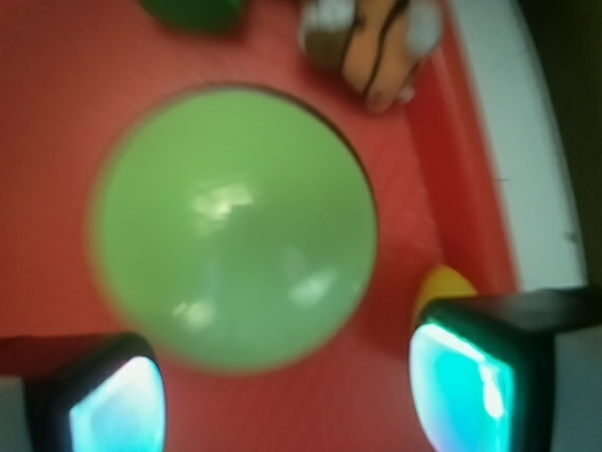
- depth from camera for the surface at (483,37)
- Approx. 128 millimetres
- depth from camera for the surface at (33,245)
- Approx. 109 millimetres
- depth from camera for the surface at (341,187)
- Approx. 84 millimetres
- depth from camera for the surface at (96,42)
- Approx. 106 millimetres
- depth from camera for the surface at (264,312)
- Approx. 84 millimetres
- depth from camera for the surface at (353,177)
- Approx. 85 millimetres
